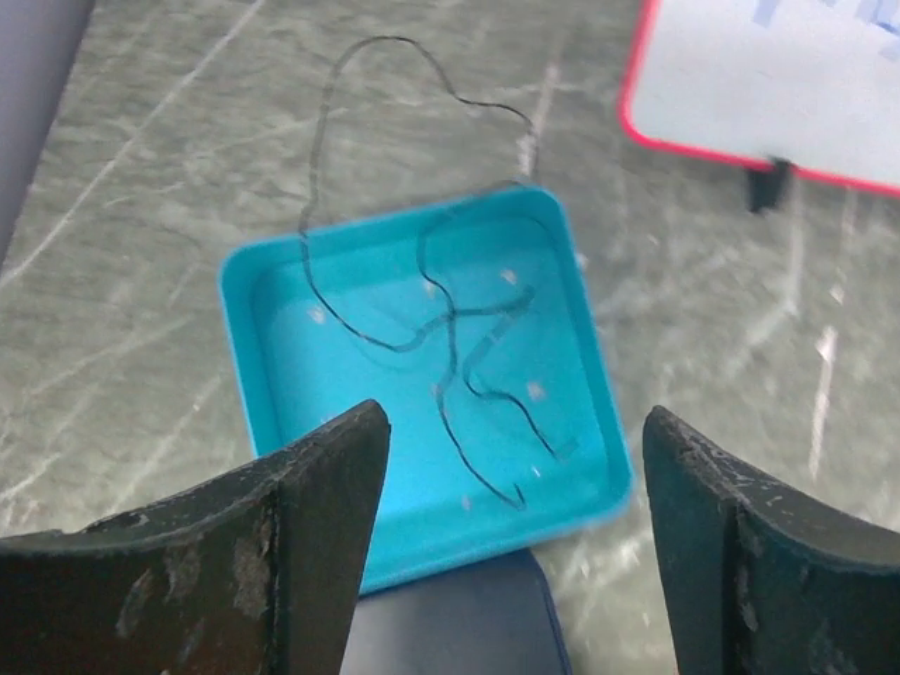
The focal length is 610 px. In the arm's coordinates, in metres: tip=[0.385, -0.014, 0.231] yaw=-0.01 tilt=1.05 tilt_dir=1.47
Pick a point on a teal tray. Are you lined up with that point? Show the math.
Teal tray: pixel (314, 371)
Where the gripper would land if lowered straight down: (472, 425)
Error right in the picture ≈ -0.093 m
Error up in the picture ≈ 0.029 m
Picture right, in the arm's axes = (cos(yaw), sin(yaw)) = (cos(-0.01), sin(-0.01)) = (1.000, -0.010)
Picture up, in the arm's axes = (-sin(yaw), cos(yaw)) = (0.010, 1.000)
Move = error right × picture right + error up × picture up = -0.093 × (1.000, -0.010) + 0.029 × (0.010, 1.000) = (-0.093, 0.030) m
New position = tip + move = (0.385, -0.014) + (-0.093, 0.030) = (0.292, 0.016) m
Distance to move = √((-0.093)² + 0.030²) = 0.098 m
Lined up (within 0.02 m)? 0.098 ≥ 0.02, so no
